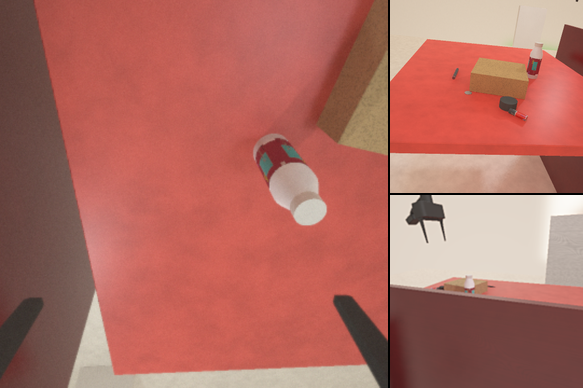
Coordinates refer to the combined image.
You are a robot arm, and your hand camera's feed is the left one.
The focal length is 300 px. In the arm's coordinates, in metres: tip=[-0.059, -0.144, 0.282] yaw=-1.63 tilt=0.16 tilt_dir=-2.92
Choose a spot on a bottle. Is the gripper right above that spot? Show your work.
Bottle: at (289, 179)
Going straight down, the gripper lands at: (181, 96)
Gap right in the picture: about 0.104 m
Gap up in the picture: about -0.055 m
Picture right, in the arm's axes = (cos(yaw), sin(yaw)) = (cos(-1.63), sin(-1.63)) = (-0.059, -0.998)
Picture up, in the arm's axes = (-sin(yaw), cos(yaw)) = (0.998, -0.059)
Move = gap right * picture right + gap up * picture up = 0.104 * (-0.059, -0.998) + (-0.055) * (0.998, -0.059) = (-0.061, -0.101) m
Target = tip + move = (-0.059, -0.144) + (-0.061, -0.101) = (-0.120, -0.245) m
Length of the move = sqrt((-0.061)^2 + (-0.101)^2) = 0.118 m
Lined up (within 0.02 m)? 0.118 >= 0.02, so no
